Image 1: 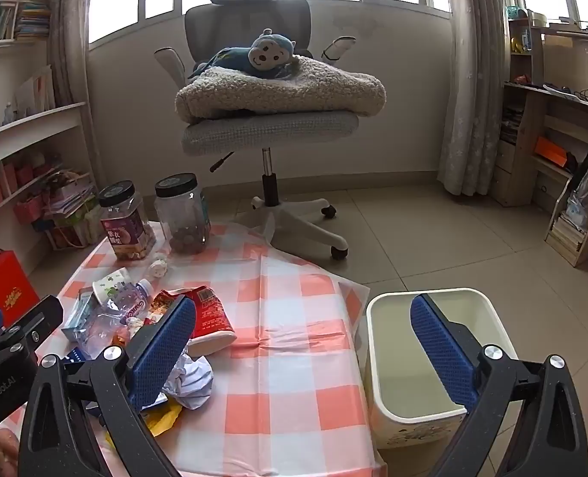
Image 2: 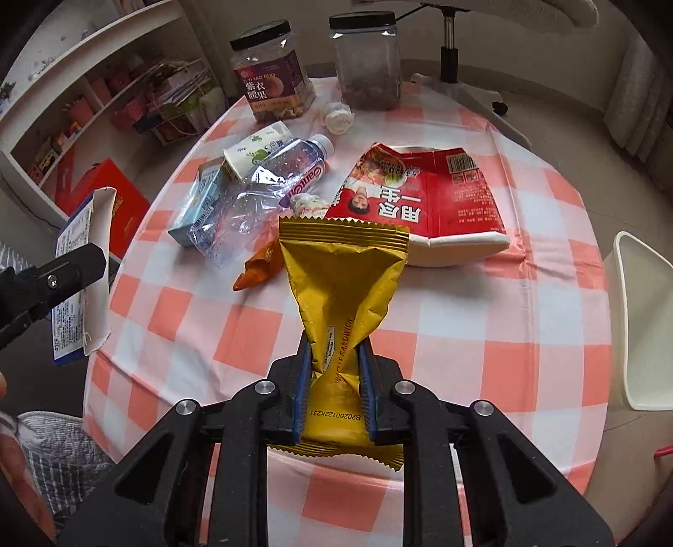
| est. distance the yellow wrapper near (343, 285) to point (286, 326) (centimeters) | 11.0 |
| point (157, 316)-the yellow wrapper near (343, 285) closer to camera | yellow wrapper near (343, 285) |
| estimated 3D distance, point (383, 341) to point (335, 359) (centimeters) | 9.1 |
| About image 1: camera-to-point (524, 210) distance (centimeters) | 111.9 |
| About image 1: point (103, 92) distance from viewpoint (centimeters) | 99.8 |
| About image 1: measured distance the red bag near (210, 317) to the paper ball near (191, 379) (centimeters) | 9.5 |
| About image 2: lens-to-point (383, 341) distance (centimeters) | 19.1 |
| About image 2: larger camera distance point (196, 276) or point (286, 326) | point (196, 276) |
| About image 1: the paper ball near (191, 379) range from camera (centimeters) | 27.0 |
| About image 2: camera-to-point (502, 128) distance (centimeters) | 52.9 |
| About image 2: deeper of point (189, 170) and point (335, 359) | point (189, 170) |
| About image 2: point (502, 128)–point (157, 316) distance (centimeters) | 85.7 |
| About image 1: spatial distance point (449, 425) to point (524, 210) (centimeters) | 150.8 |
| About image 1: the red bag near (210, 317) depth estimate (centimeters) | 34.2 |
